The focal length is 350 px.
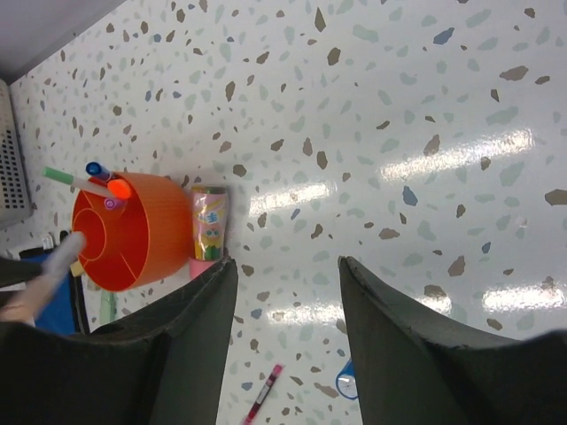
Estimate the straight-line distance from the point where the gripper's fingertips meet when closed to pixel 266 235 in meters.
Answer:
0.286

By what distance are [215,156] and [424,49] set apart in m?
0.274

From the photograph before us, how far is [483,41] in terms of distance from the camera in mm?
314

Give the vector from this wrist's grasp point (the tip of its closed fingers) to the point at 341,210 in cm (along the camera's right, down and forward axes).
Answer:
(5.8, -2.6, 23.7)

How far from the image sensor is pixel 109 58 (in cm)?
54.3

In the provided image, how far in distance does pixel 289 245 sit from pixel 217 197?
0.348 ft

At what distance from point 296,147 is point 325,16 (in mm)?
145

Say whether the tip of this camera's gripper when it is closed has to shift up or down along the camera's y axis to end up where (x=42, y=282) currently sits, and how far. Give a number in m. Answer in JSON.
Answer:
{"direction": "down", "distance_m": 0.019}

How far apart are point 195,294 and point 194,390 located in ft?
0.080

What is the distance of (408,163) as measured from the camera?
0.351m

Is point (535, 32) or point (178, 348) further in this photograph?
point (535, 32)

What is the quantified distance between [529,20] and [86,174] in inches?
24.95

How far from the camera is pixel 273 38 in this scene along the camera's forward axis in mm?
410

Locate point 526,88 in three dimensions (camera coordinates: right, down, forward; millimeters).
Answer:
(207, -113, 302)

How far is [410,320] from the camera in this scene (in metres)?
0.077

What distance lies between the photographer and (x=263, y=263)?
43.8cm

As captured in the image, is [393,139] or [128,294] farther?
[128,294]

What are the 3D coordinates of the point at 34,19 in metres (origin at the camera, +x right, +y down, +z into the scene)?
(-0.427, -0.331, 0.577)

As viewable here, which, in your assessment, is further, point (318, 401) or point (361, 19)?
point (318, 401)

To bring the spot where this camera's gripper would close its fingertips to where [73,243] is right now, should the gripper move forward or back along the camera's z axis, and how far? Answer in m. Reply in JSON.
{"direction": "forward", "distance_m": 0.065}

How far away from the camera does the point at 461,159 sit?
32.9cm

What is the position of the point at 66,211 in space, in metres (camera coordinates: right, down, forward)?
(-0.403, -0.012, 0.622)

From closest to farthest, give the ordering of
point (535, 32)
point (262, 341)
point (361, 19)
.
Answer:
point (535, 32) < point (361, 19) < point (262, 341)

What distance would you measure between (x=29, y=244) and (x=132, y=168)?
34.0 centimetres

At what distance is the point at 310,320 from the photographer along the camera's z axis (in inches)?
16.25

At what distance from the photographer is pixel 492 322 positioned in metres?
0.326

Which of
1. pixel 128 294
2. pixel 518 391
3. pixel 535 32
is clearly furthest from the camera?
pixel 128 294
